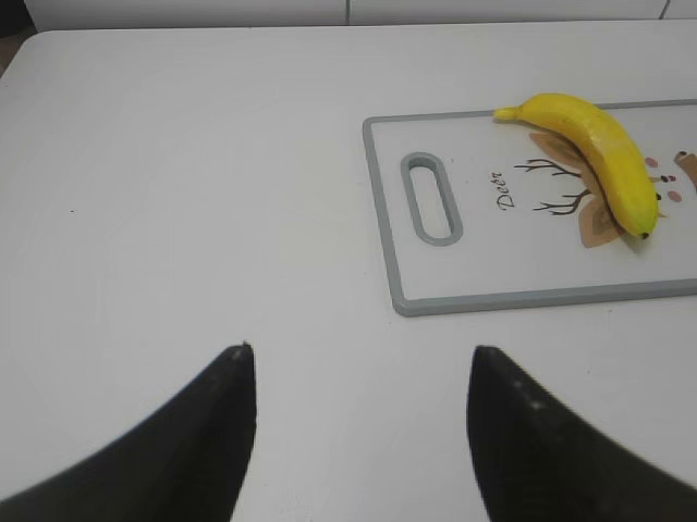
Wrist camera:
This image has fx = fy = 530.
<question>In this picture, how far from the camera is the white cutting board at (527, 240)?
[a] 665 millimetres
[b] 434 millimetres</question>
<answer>b</answer>
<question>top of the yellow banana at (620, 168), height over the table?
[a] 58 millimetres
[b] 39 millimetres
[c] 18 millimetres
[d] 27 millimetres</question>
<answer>b</answer>
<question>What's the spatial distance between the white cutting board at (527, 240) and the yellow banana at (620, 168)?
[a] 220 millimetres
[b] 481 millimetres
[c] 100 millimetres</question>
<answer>c</answer>
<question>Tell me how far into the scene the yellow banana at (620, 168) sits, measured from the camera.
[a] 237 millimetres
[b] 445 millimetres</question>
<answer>b</answer>
